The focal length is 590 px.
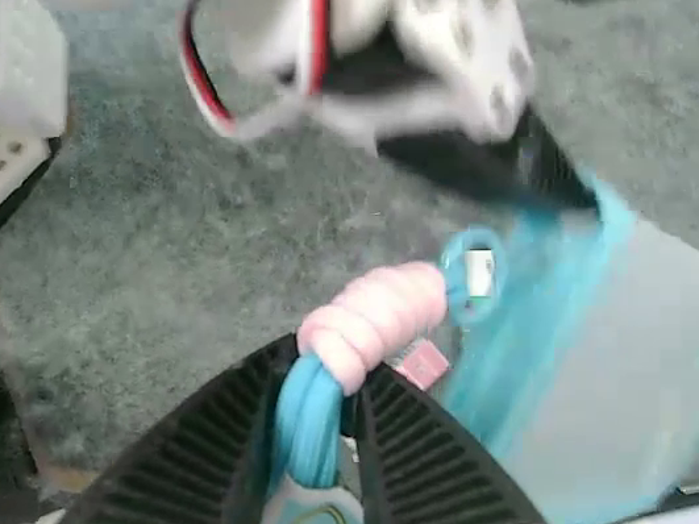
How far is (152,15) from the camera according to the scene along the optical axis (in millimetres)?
264

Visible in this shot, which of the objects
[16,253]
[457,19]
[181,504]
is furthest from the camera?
[16,253]

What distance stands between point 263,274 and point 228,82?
0.09 meters

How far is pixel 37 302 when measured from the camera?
0.841ft

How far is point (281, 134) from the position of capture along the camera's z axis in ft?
0.90

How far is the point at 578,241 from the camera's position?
18.4 centimetres

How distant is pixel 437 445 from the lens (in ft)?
0.33

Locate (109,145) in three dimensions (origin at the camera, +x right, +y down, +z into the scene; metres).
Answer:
(-0.105, -0.051, 0.261)

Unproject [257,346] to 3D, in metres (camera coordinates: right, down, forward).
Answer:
(-0.042, 0.039, 0.273)

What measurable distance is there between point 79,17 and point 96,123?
4.6 centimetres

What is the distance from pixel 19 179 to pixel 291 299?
12.4 centimetres

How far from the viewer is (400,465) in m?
0.10

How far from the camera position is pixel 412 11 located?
0.10m

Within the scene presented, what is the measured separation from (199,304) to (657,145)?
248mm

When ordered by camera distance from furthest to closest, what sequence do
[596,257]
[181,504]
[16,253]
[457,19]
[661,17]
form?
[661,17] > [16,253] > [596,257] > [457,19] > [181,504]

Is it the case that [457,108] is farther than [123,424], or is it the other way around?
[123,424]

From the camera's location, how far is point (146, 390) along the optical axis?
10.39 inches

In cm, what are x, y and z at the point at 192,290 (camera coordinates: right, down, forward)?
(-7.1, 1.3, 26.8)

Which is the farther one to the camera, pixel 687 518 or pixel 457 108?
pixel 687 518

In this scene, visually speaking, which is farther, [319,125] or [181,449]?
[319,125]

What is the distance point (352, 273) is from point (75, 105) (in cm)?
14.2

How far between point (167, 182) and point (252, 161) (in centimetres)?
3.8

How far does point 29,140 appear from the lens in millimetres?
243
